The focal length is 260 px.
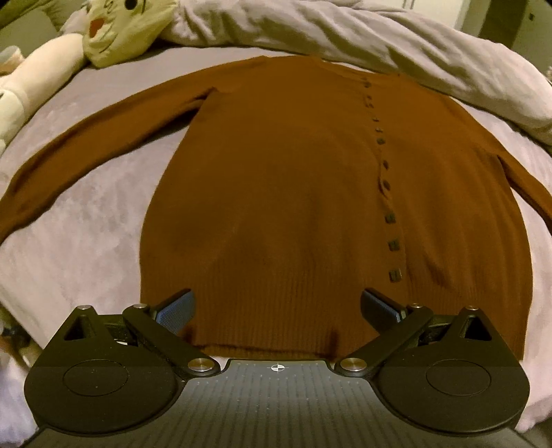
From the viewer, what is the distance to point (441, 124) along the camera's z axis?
0.34 metres

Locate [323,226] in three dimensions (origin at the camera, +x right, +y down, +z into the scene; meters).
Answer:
(0.040, 0.000, 0.217)

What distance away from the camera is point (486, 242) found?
8.35 inches

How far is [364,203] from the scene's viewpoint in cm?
23.1

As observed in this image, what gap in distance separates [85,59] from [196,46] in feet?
1.08

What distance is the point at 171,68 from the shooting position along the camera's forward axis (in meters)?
0.41

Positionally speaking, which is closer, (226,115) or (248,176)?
(248,176)

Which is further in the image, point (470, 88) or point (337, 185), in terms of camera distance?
point (470, 88)

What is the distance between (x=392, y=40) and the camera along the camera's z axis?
0.41m

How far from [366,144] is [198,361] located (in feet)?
0.94

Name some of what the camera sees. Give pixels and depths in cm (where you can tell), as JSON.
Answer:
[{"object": "cream cushion", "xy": [41, 75]}, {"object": "rumpled grey-white duvet", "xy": [345, 45], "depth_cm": 42.8}, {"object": "buttoned cardigan", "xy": [293, 192], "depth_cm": 23.0}, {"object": "pale lilac bedsheet", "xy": [86, 234], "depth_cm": 21.0}, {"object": "yellow-green plush toy", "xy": [120, 31], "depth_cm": 37.8}]

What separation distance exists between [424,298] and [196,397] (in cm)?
19.9

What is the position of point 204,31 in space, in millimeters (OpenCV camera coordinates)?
(-168, -452, 453)

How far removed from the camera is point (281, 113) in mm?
303

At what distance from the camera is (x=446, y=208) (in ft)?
0.77

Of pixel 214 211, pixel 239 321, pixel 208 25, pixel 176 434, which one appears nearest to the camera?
pixel 176 434

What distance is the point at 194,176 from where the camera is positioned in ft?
0.78

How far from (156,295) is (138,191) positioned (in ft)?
0.39
